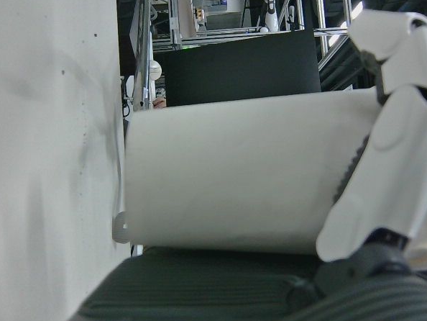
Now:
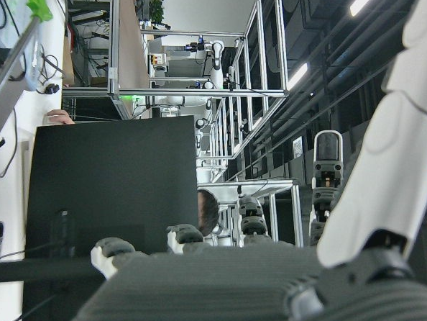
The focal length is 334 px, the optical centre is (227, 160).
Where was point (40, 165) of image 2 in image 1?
[173, 86]
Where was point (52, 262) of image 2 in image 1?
hidden
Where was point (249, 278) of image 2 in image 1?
moved
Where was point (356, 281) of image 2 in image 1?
on the gripper
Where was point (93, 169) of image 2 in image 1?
[222, 86]
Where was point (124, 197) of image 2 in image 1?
hidden
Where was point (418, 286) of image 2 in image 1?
on the gripper
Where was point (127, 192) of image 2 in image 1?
hidden
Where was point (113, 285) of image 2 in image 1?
on the gripper
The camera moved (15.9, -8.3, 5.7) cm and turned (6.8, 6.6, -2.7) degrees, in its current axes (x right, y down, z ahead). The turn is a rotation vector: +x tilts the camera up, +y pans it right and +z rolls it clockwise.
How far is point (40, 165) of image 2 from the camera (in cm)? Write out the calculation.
Match in image 1: (173, 86)
Lens distortion: small
Without the rotation = (173, 86) rotated by (-6.8, -6.6, 2.7) degrees = (137, 122)
Parallax in x = 137 - 40 = 97 px
Pixels from centre = 137 - 227 = -90 px
Depth = (focal length * move right - pixels from centre * move ahead) / parallax = (334 * 15.9 - (-90) * 5.7) / 97 = (5310.6 - (-513)) / 97 = 5823.6 / 97 = 60.0 cm
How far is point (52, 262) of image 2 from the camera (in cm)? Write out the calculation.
Match in image 1: hidden, so can't triangulate
Depth: about 48.7 cm
